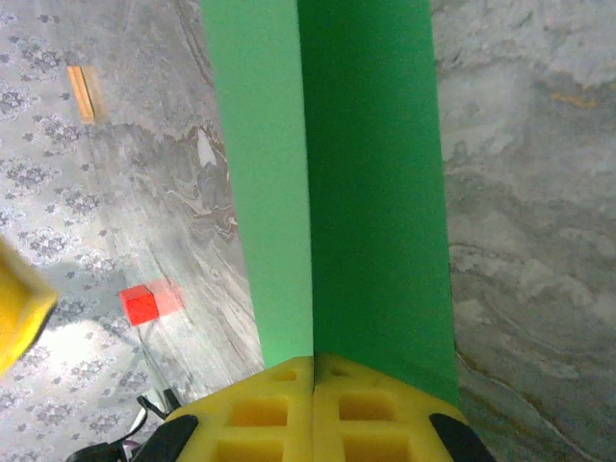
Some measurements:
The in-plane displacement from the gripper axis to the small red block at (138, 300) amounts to 0.192 metres left and 0.177 metres down.
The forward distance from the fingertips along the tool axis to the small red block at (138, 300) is 0.278 metres.
